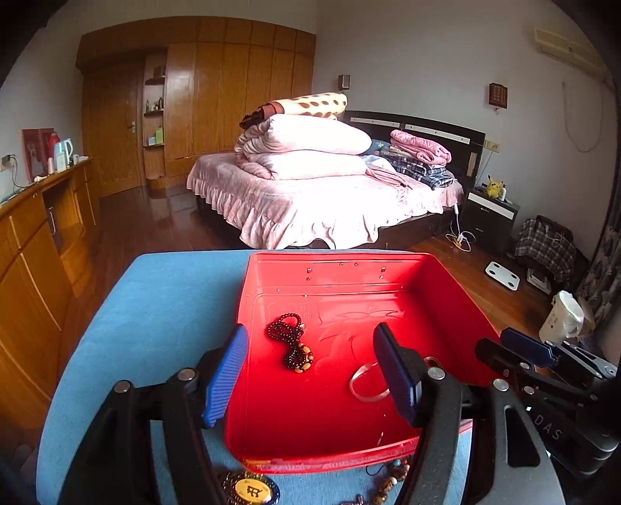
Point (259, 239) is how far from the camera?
~101.4cm
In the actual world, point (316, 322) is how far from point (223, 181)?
~131.8cm
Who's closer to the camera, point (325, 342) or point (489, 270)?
Point (325, 342)
